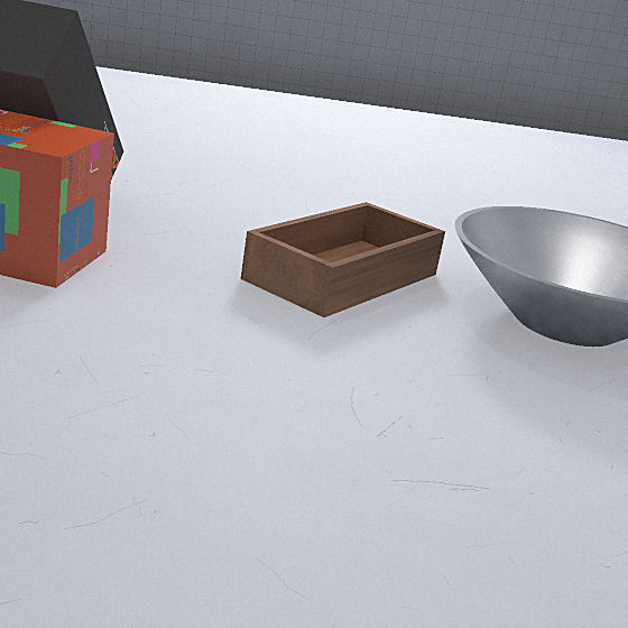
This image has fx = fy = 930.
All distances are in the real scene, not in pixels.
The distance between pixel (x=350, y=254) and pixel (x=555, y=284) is 119mm.
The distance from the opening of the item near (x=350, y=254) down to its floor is 19mm.
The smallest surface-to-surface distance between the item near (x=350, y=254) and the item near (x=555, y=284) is 15mm.
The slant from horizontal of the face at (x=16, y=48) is 40 deg.
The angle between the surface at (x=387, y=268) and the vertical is 0 deg.
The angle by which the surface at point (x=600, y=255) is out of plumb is 45 deg.
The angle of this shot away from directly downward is 66 deg.
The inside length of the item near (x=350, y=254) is 82mm.
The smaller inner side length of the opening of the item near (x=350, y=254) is 40mm.
